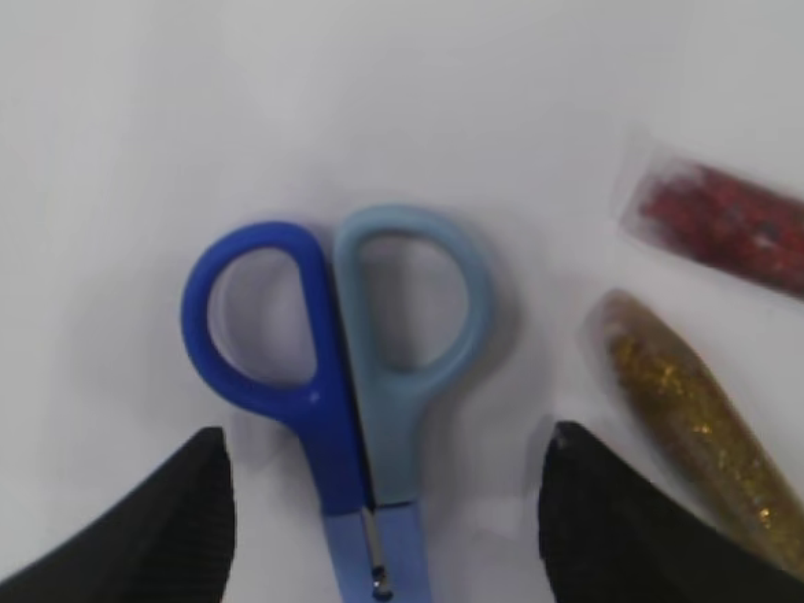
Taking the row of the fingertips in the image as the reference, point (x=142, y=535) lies below it.
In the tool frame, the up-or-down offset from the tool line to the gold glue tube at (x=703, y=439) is 0.3 inches up.
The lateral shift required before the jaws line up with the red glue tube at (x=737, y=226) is 2.1 inches to the right.
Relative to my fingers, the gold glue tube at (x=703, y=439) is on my right.
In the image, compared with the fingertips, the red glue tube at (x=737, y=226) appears higher.
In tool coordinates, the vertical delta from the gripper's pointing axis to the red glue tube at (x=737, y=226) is 1.6 inches up.
